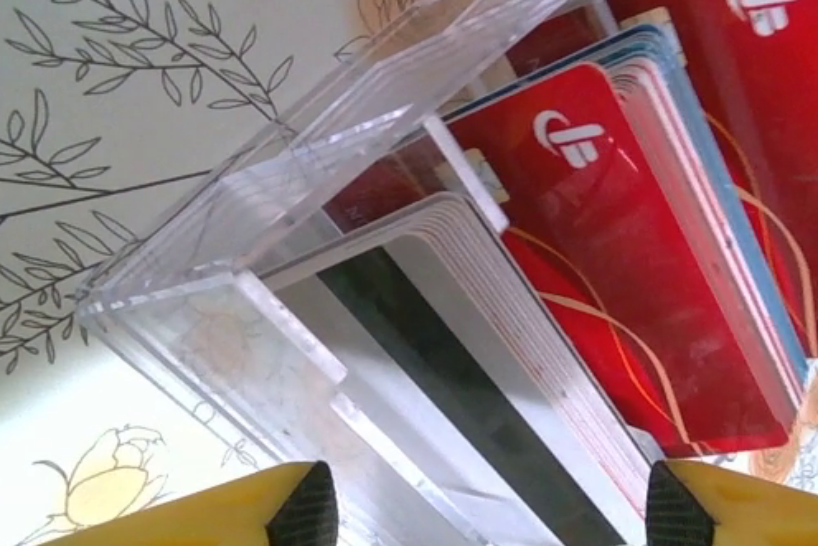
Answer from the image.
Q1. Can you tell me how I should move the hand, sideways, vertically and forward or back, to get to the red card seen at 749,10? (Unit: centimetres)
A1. 3.9 cm to the right, 6.3 cm up, 3.5 cm forward

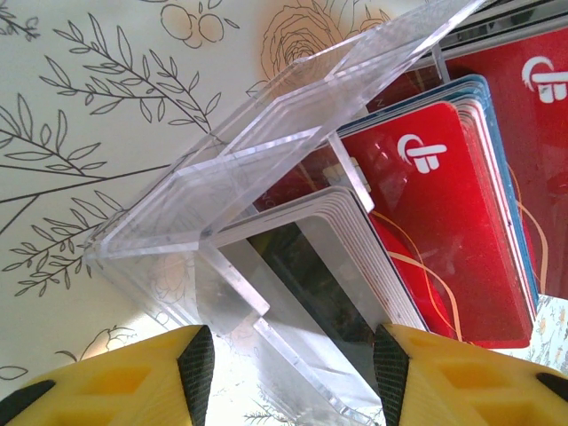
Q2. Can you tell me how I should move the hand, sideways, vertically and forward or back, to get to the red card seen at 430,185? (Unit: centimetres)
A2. 3.2 cm to the right, 4.3 cm up, 0.6 cm forward

